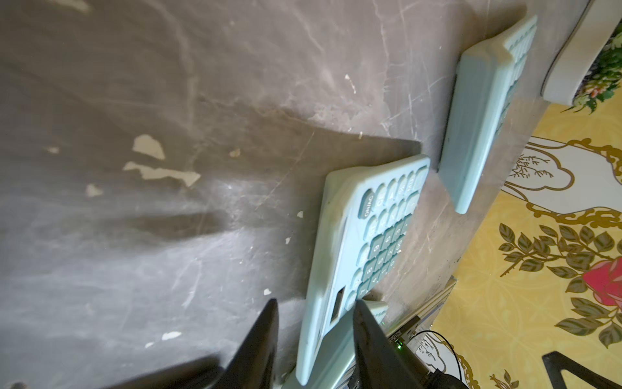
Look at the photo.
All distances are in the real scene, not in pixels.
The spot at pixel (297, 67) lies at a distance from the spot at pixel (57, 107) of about 3.1 inches.
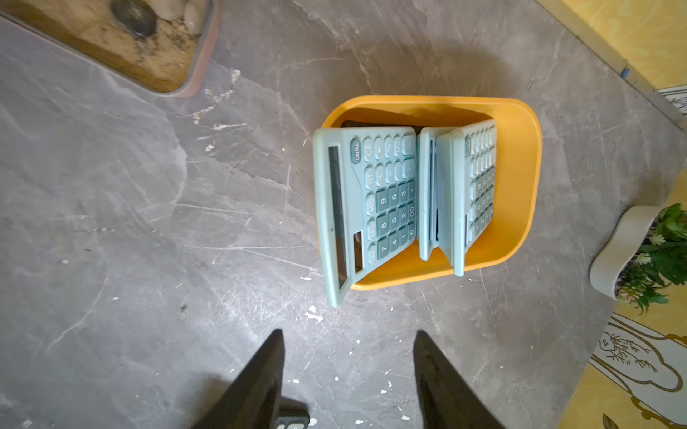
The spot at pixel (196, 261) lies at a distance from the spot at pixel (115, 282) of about 2.8 inches.
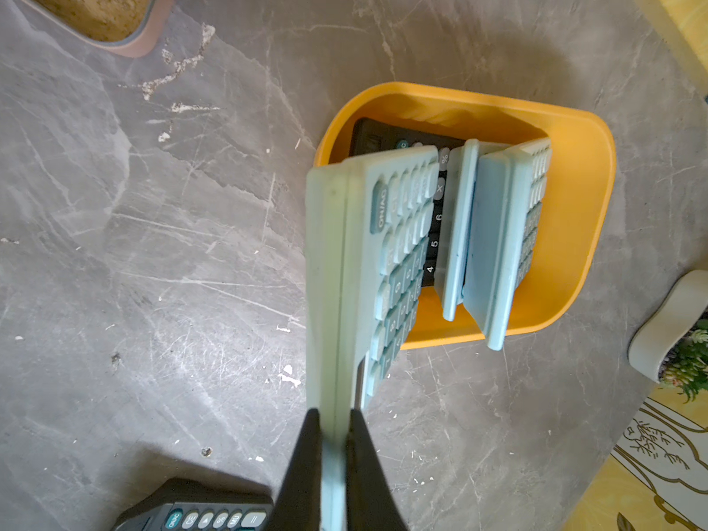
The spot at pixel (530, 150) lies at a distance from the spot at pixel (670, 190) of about 13.0 inches.
